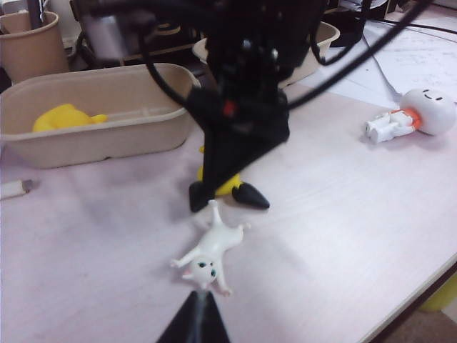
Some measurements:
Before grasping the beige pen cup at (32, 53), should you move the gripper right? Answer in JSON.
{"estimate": false}
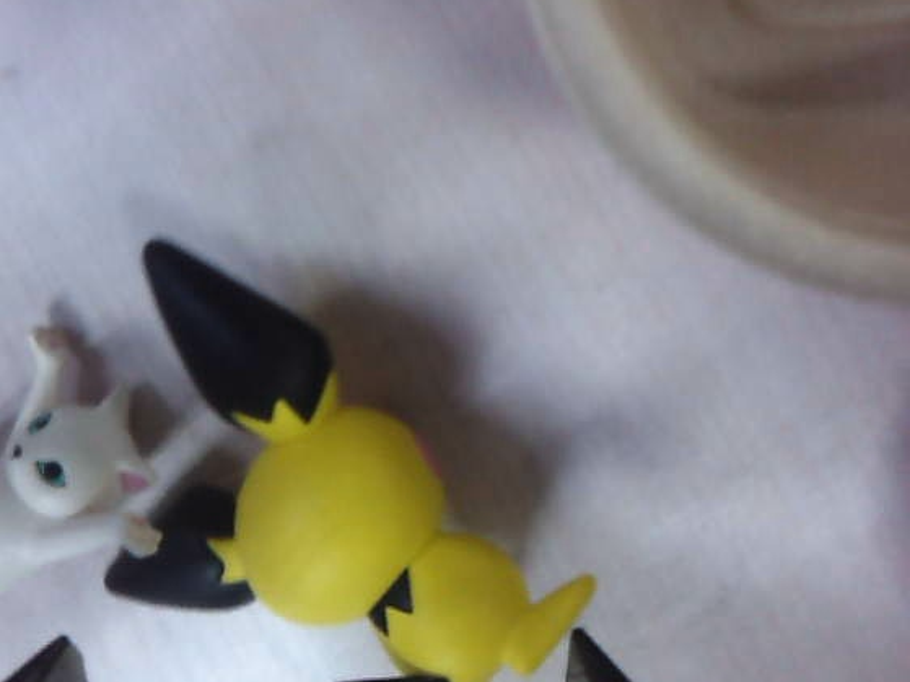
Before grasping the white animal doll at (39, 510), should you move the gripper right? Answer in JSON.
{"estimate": false}
